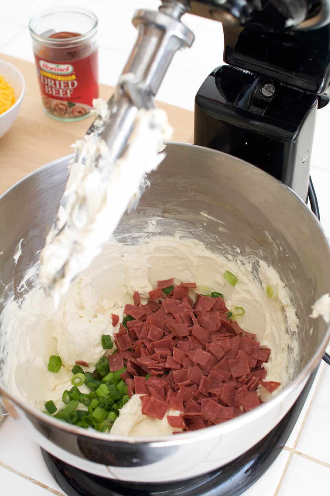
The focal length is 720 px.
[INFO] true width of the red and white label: 4.8 cm
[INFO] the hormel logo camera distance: 57.6 cm
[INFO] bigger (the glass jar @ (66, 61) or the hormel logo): The glass jar
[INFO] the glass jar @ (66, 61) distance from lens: 57.5 cm
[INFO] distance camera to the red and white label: 59.1 cm
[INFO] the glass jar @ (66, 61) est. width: 5.0 cm
